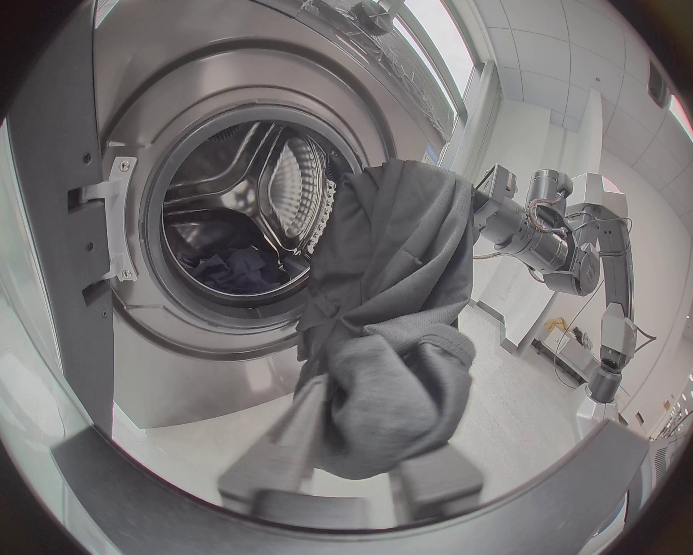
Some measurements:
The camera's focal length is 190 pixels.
The distance from the camera to the surface at (x=229, y=145) is 33 cm.
The surface at (x=183, y=200) has a depth from the camera of 33 cm.
The distance from the camera to the surface at (x=379, y=226) is 18 cm.
The range from the camera to the surface at (x=358, y=291) is 18 cm.
The camera sees the surface at (x=274, y=381) at a depth of 39 cm.
